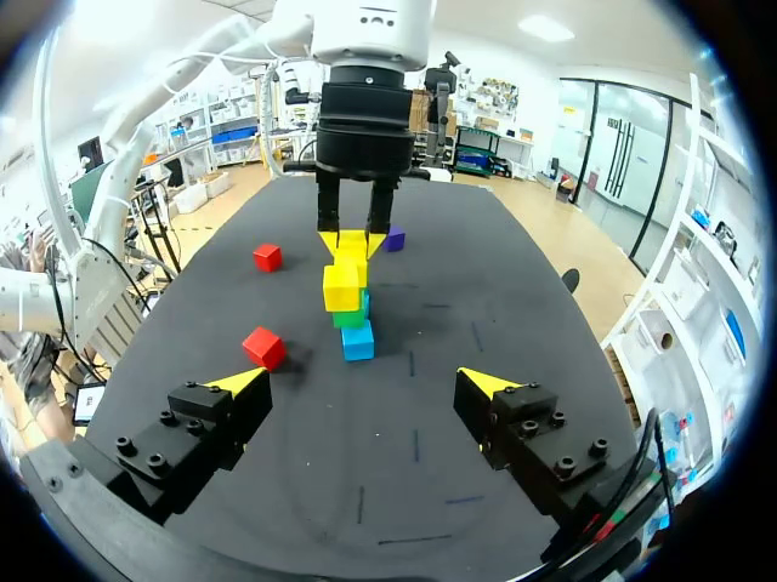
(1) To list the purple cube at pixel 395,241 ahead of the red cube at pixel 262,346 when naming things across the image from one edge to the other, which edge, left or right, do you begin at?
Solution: right
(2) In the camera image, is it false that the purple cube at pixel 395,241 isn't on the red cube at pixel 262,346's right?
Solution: yes
